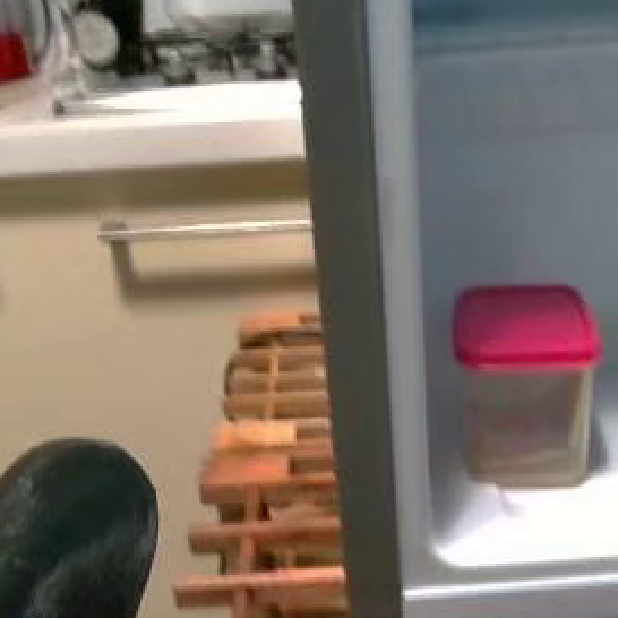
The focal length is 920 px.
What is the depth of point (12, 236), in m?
0.716
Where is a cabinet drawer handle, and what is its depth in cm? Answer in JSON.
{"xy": [182, 232], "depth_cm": 70.8}
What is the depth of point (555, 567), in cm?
37.1
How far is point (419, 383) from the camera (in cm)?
33.3
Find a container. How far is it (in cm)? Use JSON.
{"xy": [528, 340], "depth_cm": 39.8}
